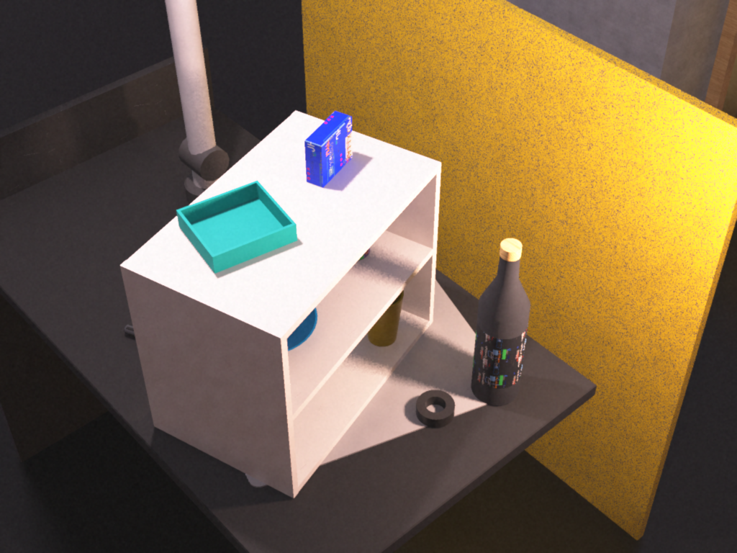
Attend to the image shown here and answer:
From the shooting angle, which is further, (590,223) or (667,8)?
(667,8)

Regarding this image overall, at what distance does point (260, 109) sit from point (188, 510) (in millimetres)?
1539

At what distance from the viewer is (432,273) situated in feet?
5.819

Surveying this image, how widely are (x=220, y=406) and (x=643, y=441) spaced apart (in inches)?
39.34

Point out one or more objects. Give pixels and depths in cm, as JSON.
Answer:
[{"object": "bottle", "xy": [501, 331], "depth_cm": 161.4}, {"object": "tray", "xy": [237, 226], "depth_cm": 152.2}]

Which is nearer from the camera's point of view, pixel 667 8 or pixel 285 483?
pixel 285 483

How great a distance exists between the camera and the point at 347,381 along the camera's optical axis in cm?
174.7

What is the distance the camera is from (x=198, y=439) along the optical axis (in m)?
1.647

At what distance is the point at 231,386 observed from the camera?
1.503 m

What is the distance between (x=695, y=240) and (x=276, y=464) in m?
0.794

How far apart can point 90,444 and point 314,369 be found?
3.904 ft

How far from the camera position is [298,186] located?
1.591 metres

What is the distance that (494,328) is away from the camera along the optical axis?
1.614 m

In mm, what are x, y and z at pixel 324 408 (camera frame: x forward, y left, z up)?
(1707, 67, -204)

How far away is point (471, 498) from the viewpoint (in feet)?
8.034

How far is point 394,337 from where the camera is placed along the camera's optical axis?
70.75 inches

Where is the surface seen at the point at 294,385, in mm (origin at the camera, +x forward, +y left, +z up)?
(1528, 103, -151)
